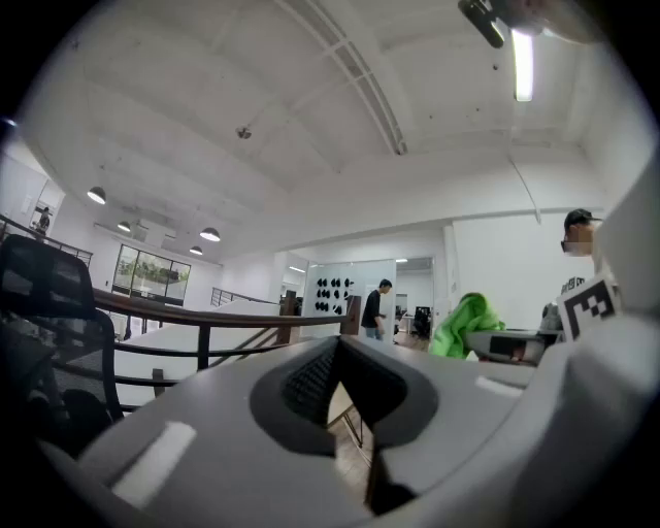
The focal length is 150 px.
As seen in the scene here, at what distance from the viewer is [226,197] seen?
3.403m

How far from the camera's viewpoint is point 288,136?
2.110 metres

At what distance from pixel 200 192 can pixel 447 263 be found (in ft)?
20.075

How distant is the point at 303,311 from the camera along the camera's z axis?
4.377m

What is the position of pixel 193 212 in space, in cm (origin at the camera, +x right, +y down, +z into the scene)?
(-425.6, -150.7, 367.2)

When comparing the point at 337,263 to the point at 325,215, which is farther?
the point at 337,263

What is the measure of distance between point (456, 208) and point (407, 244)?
222.4 cm

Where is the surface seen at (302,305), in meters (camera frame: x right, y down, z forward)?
(-0.885, 1.286, 4.418)

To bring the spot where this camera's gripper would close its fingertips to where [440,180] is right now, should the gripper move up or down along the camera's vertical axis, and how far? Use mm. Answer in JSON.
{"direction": "up", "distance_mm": 1084}

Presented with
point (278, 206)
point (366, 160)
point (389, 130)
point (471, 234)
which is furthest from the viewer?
point (278, 206)

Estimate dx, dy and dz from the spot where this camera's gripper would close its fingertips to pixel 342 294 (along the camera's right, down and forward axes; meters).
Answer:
(0.275, 0.852, 4.166)

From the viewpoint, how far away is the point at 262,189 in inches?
131.90

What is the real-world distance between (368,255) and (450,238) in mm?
2024

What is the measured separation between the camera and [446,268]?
118.75 inches

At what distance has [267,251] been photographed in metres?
3.545

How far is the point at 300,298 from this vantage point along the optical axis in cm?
460.9

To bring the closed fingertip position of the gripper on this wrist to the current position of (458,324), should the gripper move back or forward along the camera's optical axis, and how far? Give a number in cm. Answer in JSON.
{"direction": "forward", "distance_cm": 4.2}

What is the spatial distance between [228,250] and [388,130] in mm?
5681

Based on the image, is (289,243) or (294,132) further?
(289,243)

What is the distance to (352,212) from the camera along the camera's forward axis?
231.9 centimetres

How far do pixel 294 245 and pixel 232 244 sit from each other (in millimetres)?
3243

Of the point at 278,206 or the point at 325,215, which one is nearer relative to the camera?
the point at 325,215

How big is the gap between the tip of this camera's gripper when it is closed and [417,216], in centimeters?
199.6

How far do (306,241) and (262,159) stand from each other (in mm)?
1886

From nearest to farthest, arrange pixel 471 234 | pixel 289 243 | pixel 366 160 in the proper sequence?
pixel 471 234 < pixel 366 160 < pixel 289 243

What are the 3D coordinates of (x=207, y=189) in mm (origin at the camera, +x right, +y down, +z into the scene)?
(-3106, -1818, 3027)

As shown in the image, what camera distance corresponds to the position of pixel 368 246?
4.128 meters
